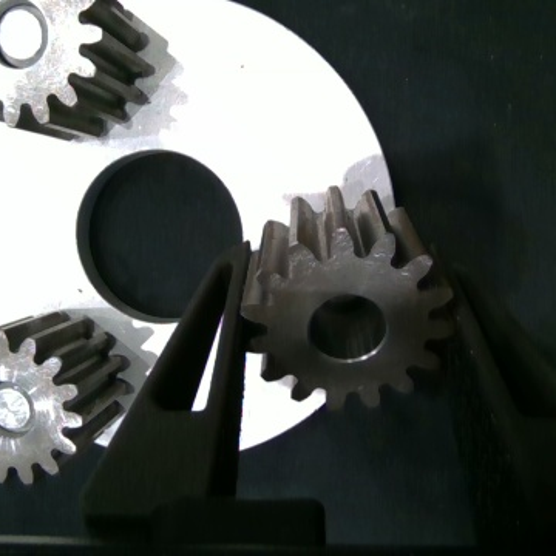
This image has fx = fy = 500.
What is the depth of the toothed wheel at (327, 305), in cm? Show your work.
Actual size ≈ 3.7 cm
Endpoints: (255, 338), (431, 260)
Size in pixels = sqrt((431 - 255)^2 + (338 - 260)^2) = 193 px
Depth = focal length * actual size / size in pixels = 500 * 3.7 / 193 = 9.6 cm
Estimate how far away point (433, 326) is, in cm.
9.8
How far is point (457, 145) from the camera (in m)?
0.141
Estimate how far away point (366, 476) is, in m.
0.159
